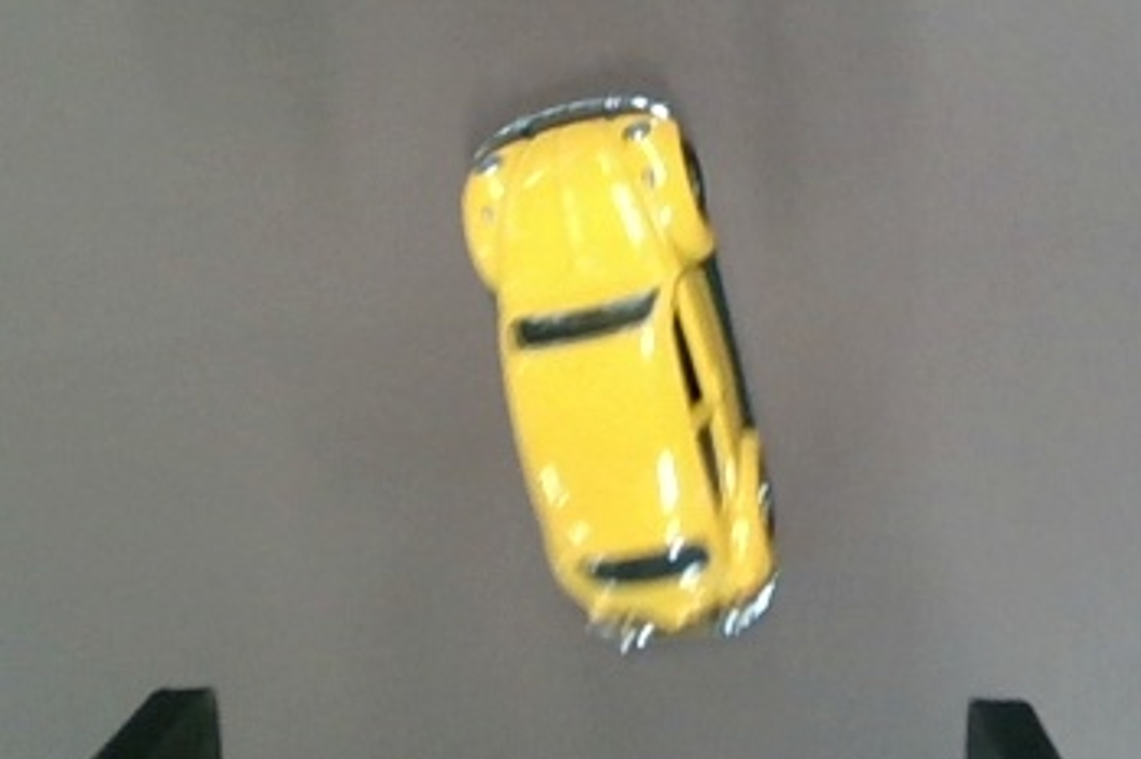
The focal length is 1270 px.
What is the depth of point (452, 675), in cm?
28.7
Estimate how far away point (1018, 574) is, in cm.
26.4
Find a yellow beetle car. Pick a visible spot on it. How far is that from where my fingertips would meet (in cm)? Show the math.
Where the fingertips would meet: at (604, 724), depth: about 16.4 cm
Yellow beetle car: at (590, 227), depth: about 23.9 cm
Ahead = object depth - fingertip depth = 23.9 - 16.4 = 7.5 cm
Right of the fingertips: about -0.8 cm
Down from the fingertips: about -6.7 cm
Straight-line distance = sqrt(ahead^2 + right^2 + down^2) = sqrt(7.5^2 + (-0.8)^2 + (-6.7)^2) = 10.1 cm
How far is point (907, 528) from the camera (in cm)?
26.7
